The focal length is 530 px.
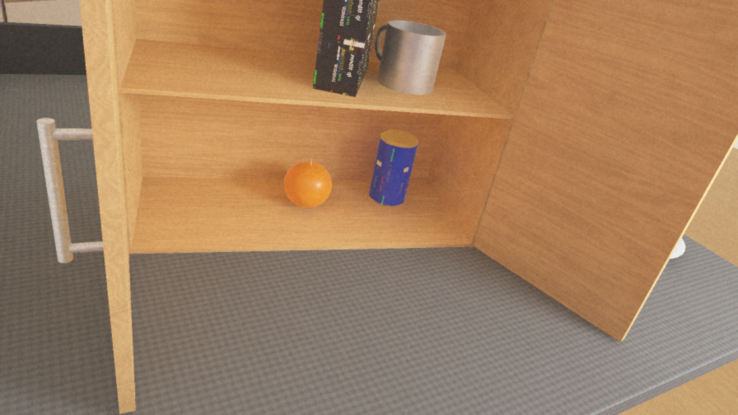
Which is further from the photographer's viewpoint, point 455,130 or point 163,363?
point 455,130

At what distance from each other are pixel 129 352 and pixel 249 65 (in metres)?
0.434

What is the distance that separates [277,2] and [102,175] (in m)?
0.503

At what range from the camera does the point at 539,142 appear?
739mm

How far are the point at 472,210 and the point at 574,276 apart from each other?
19.3 centimetres

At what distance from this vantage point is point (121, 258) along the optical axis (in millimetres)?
415

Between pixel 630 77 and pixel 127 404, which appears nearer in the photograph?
pixel 127 404

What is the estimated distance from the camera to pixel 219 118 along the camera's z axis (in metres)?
0.857

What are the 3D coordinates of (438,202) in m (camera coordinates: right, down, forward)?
(0.129, -0.010, 0.976)

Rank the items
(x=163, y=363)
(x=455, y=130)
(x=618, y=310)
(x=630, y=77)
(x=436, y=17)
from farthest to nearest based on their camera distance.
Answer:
(x=455, y=130)
(x=436, y=17)
(x=618, y=310)
(x=630, y=77)
(x=163, y=363)

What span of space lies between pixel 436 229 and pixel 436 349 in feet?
0.910

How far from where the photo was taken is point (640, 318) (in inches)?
30.81

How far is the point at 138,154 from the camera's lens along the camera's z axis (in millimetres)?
805

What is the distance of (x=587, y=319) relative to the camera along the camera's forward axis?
0.750 metres

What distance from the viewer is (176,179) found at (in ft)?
2.903

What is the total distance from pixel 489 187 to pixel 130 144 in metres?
0.519

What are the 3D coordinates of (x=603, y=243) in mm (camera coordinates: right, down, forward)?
(314, 48, 706)

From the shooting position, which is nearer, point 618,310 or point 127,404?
point 127,404

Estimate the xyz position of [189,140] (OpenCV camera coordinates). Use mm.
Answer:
(-293, -110, 863)

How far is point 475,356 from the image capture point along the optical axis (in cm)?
65.3

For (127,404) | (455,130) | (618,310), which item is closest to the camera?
(127,404)

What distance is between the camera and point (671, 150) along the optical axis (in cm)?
61.9

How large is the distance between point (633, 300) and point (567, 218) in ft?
0.447
